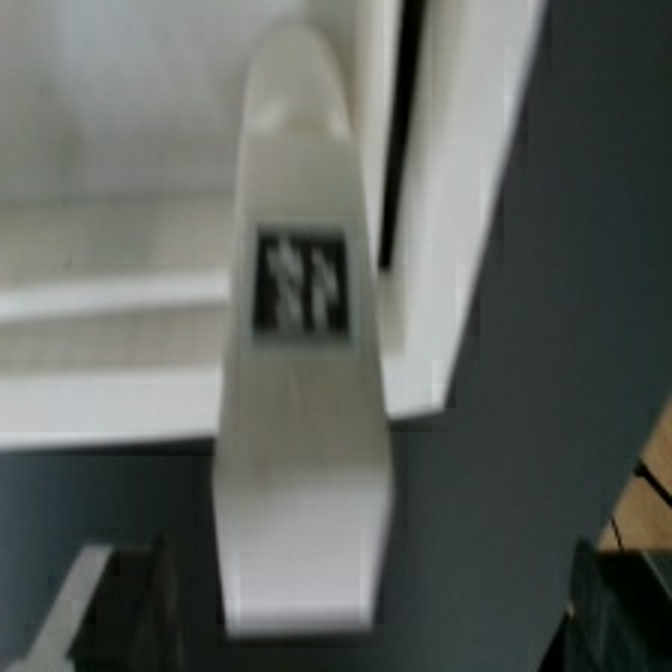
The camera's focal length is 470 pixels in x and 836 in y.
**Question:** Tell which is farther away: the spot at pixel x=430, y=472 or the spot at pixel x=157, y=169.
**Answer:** The spot at pixel x=430, y=472.

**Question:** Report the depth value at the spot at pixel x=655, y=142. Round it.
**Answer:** 16 cm.

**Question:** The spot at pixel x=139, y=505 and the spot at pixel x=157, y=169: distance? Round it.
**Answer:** 11 cm.

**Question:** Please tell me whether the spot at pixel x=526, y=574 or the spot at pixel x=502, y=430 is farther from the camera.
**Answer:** The spot at pixel x=526, y=574.

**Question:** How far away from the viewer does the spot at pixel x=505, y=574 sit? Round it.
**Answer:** 28 cm.

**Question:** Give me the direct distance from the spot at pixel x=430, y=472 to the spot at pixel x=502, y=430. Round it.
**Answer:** 3 cm.

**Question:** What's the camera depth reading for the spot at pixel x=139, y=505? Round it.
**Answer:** 21 cm.

